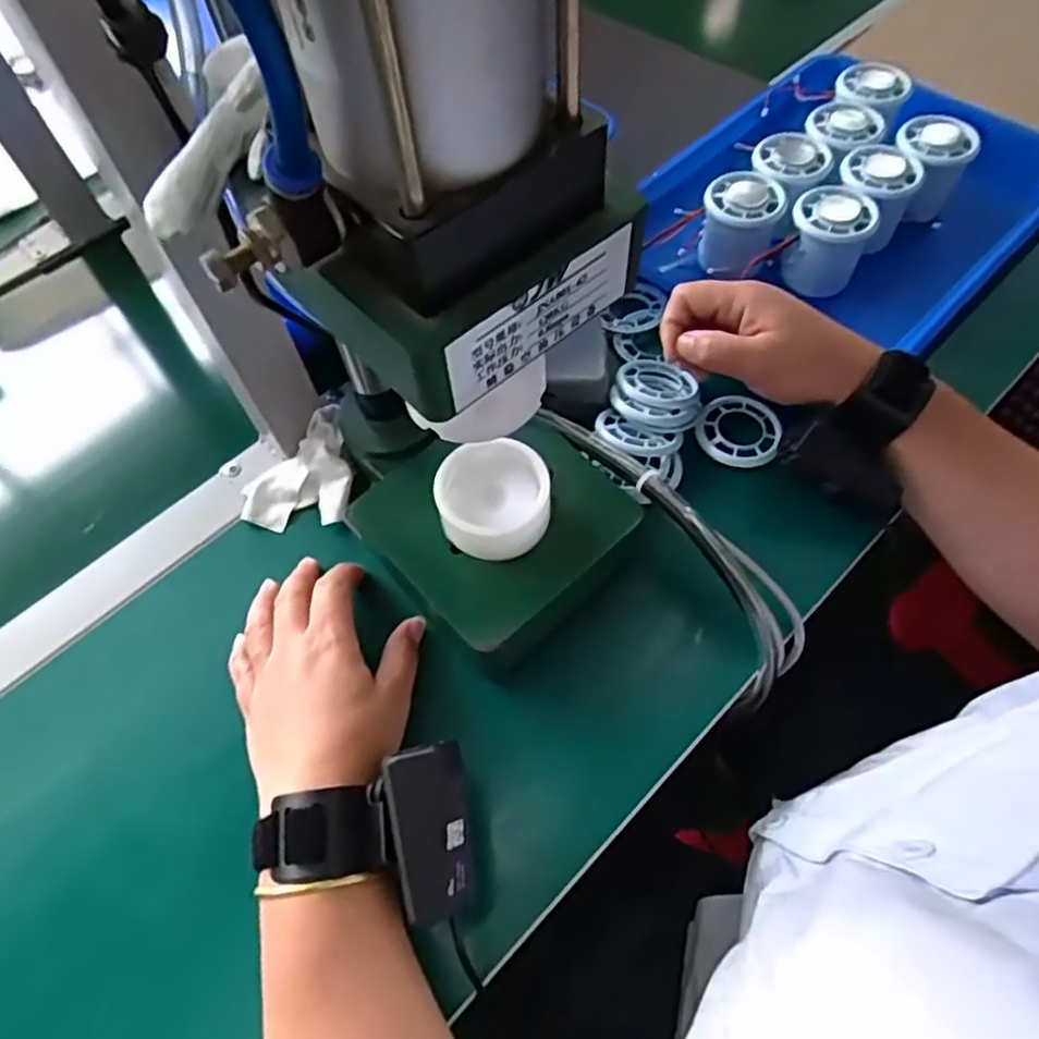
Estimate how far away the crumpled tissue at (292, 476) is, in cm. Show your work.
Edge pixels: (339, 410), (240, 517)
True size ≈ 9.2 cm
Size in the image = sqrt((339 - 240)^2 + (517 - 410)^2) = 146 px
Focal length ≈ 720 px
Depth = focal length * true size / size in the image = 720 * 9.2 / 146 = 45.4 cm
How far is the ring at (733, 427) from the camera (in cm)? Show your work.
Edge pixels: (694, 431), (783, 431)
True size ≈ 5.7 cm
Size in the image = 783 - 694 = 89 px
Depth = focal length * true size / size in the image = 720 * 5.7 / 89 = 46.1 cm
